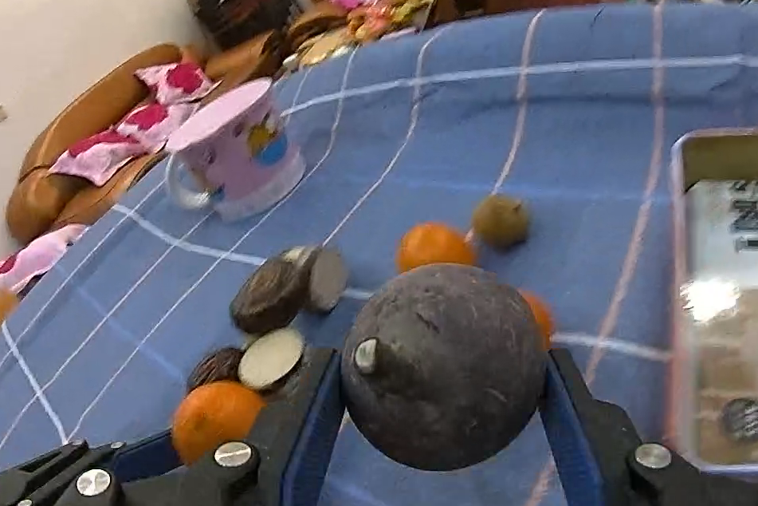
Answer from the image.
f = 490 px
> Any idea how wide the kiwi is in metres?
0.030 m wide.
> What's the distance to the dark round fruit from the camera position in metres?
Roughly 0.092 m.
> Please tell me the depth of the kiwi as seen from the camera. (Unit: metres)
Estimated at 0.237 m.
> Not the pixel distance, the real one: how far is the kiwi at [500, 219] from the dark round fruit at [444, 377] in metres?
That's roughly 0.152 m.
